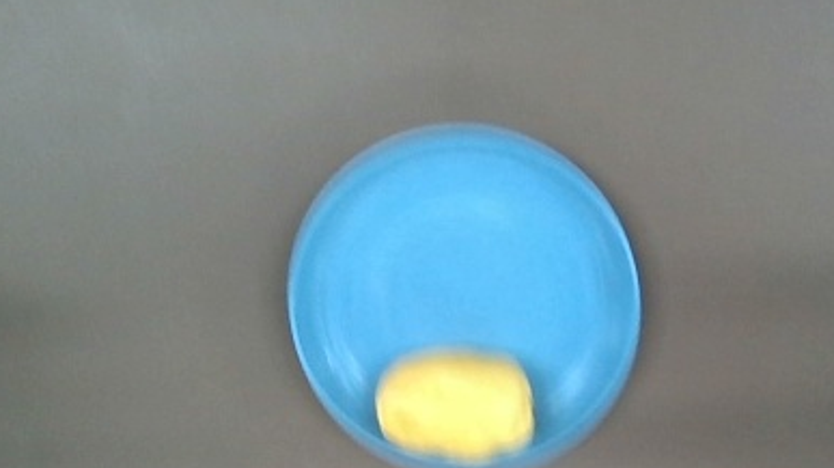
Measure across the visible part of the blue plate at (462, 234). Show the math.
Physical size ≈ 19.7 cm
Edges: (289, 301), (638, 301)
Size in pixels = 638 - 289 = 349 px
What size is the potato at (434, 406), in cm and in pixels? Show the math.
Physical size ≈ 8.6 cm
Edges: (378, 406), (531, 406)
Size in pixels = 531 - 378 = 153 px
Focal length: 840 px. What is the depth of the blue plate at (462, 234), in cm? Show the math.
Depth = focal length × physical size / size in pixels = 840 × 19.7 / 349 = 47.4 cm
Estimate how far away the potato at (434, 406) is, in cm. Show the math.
Depth = focal length × physical size / size in pixels = 840 × 8.6 / 153 = 47.2 cm
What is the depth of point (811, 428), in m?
0.509
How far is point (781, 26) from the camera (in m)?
0.454
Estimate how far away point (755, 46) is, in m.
0.456
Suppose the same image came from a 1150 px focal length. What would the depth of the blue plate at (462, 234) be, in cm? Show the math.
Depth = focal length × physical size / size in pixels = 1150 × 19.7 / 349 = 64.9 cm
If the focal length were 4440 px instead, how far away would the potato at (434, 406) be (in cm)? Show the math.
Depth = focal length × physical size / size in pixels = 4440 × 8.6 / 153 = 249.6 cm
